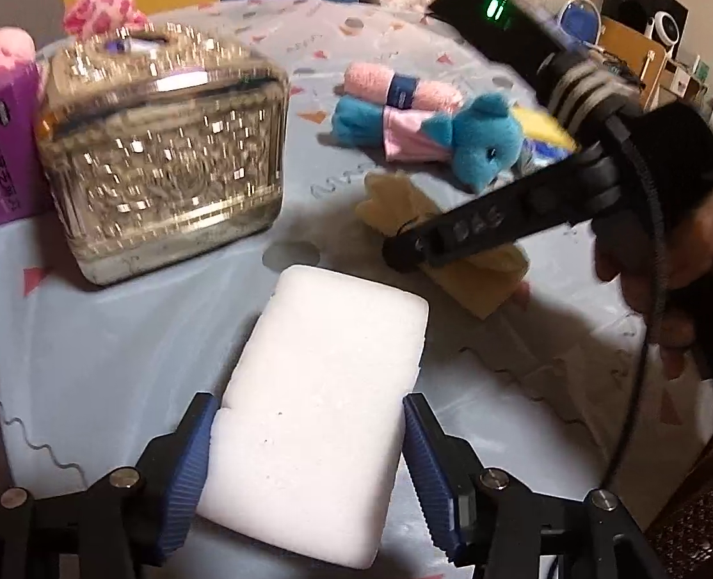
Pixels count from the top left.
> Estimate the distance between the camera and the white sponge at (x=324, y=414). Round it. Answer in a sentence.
The white sponge at (x=324, y=414) appears at a camera distance of 11 cm.
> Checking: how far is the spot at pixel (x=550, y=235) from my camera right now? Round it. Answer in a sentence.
The estimated depth of the spot at pixel (x=550, y=235) from the camera is 26 cm.
